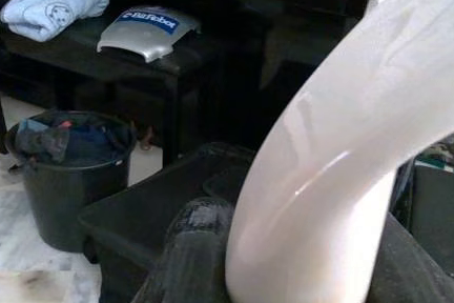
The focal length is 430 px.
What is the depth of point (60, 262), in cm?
100.3
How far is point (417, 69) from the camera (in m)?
0.07
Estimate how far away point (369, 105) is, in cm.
7.5
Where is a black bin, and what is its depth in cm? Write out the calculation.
Position in the image: (61, 188)
Edges: (27, 195), (129, 156)
Span in the image = √((129 − 27)² + (195 − 156)²) = 109 px
Physical span ≈ 25.0 cm
Distance = focal length × physical span ÷ span in the image = 430 × 25.0 ÷ 109 = 98.6 cm
